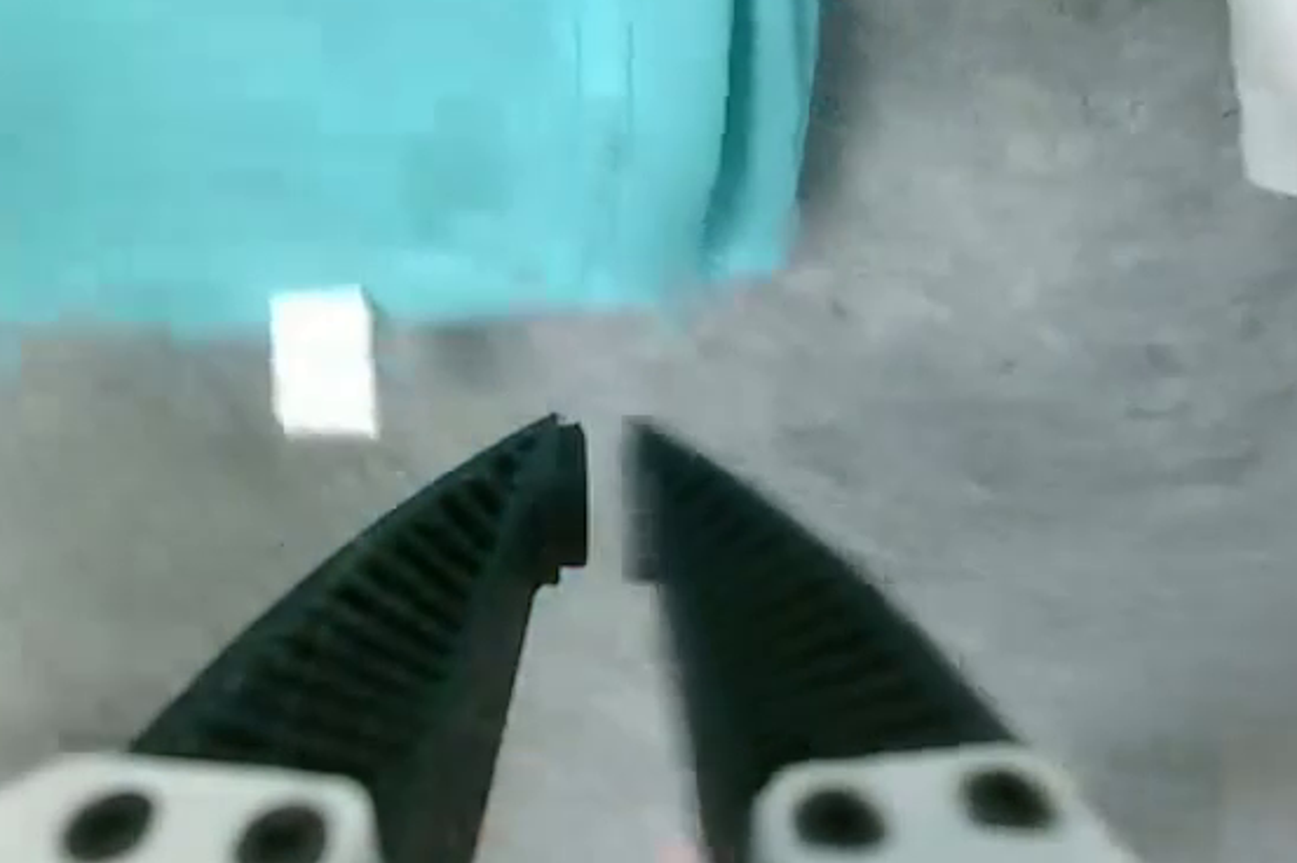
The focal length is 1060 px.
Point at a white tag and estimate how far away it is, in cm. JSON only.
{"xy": [324, 362], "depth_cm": 18.3}
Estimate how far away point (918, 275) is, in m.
0.170
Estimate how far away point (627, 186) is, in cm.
16.3
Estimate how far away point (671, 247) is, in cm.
16.7
